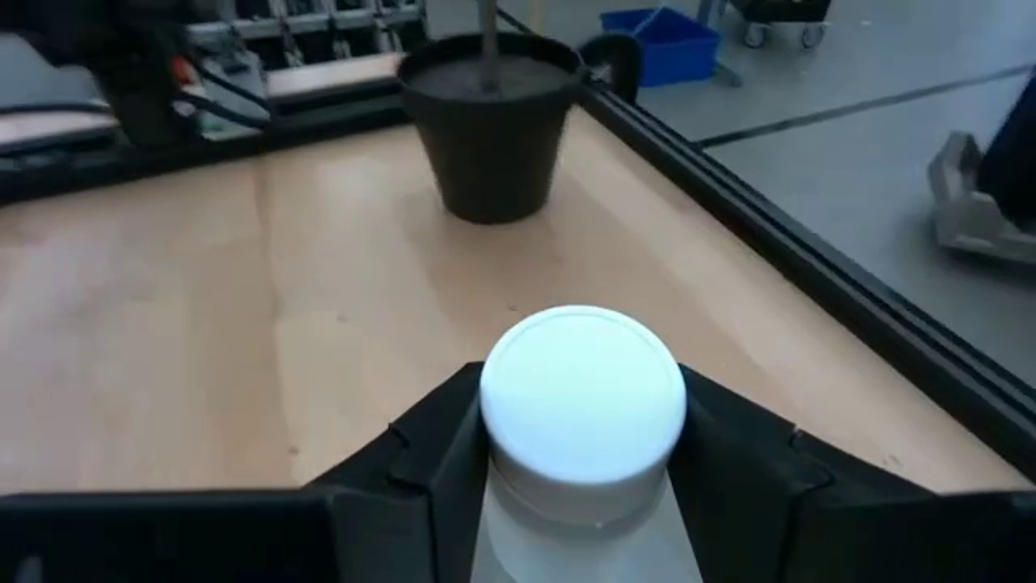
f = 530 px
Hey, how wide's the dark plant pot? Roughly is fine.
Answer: 9 cm
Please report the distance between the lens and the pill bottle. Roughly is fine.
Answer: 9 cm
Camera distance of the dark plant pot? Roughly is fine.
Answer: 30 cm
